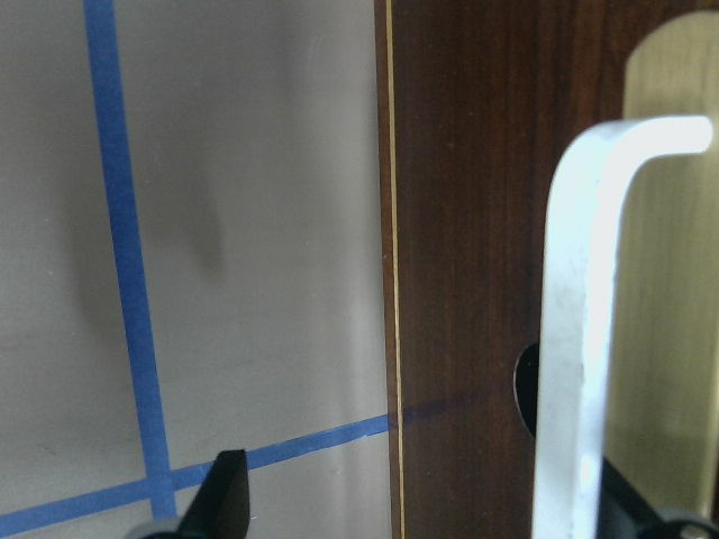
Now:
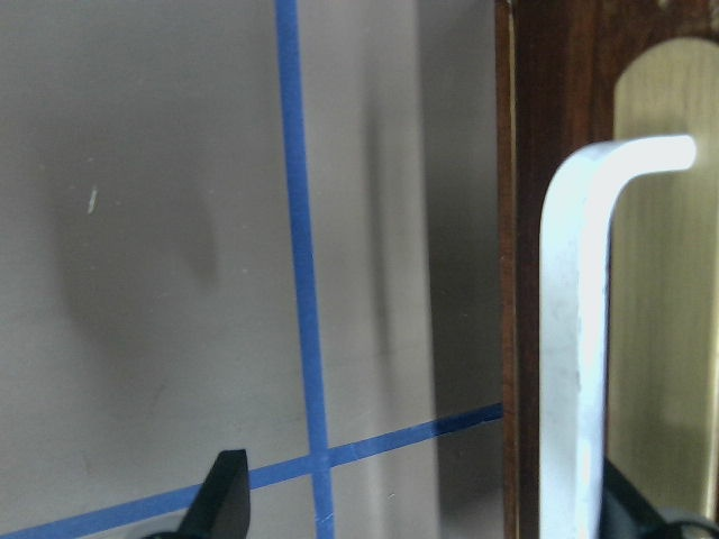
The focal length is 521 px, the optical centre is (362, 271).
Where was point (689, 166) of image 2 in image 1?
moved
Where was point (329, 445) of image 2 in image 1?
[171, 467]
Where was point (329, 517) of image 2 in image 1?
out of view
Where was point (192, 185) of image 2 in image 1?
out of view
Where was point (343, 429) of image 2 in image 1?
[187, 449]
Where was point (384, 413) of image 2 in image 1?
[241, 430]
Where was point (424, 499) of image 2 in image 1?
[293, 520]
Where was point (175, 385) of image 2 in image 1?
out of view
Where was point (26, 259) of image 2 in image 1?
out of view
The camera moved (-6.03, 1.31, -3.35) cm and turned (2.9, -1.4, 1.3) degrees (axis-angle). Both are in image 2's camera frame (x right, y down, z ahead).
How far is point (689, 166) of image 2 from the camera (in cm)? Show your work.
Match in image 1: it moved, so can't triangulate
Depth ≈ 13.1 cm
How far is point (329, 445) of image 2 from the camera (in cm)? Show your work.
Match in image 1: (171, 467)
Lens distortion: small
With the camera's turn undone = (171, 467) rotated by (-2.9, 1.4, -1.3) degrees = (186, 500)
Shift in x = 186 - 329 = -143 px
Pixels from centre = 186 - 362 = -176 px
Depth = (focal length * move right - pixels from centre * move ahead) / shift = (521 * (-6.03) - (-176) * (-3.35)) / (-143) = (-3141.63 - 589.6) / (-143) = -3731.23 / (-143) = 26.1 cm
